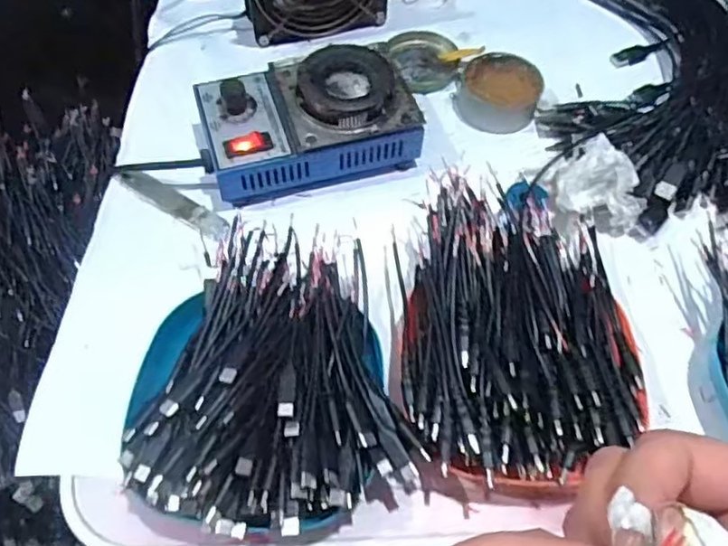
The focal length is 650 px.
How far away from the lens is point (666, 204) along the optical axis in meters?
0.467

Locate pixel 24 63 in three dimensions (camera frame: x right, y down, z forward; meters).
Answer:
(-0.393, -0.243, 0.757)

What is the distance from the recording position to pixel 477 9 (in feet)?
1.960

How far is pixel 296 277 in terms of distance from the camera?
15.36 inches

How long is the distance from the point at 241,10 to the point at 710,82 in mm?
394

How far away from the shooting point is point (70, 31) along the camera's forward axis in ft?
2.518

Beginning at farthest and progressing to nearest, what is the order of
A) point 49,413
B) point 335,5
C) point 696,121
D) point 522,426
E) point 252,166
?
point 335,5, point 696,121, point 252,166, point 49,413, point 522,426

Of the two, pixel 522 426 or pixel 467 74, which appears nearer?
pixel 522 426

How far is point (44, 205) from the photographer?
2.380ft

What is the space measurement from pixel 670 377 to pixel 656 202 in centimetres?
13.2

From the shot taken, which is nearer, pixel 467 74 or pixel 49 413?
pixel 49 413

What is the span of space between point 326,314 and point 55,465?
6.88 inches

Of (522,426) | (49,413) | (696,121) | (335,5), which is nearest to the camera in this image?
(522,426)

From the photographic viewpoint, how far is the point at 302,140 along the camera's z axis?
450 mm

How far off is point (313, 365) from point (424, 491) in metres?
0.095

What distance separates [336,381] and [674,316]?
23.5 centimetres

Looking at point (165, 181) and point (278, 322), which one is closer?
point (278, 322)

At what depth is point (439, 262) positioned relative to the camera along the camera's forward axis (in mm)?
392

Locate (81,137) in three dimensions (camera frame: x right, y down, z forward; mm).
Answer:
(-330, -158, 763)

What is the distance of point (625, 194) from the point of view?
1.469 feet

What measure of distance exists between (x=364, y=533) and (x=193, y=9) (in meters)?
0.455

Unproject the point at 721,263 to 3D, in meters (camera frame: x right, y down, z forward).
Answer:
(0.219, -0.006, 0.401)

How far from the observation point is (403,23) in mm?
579
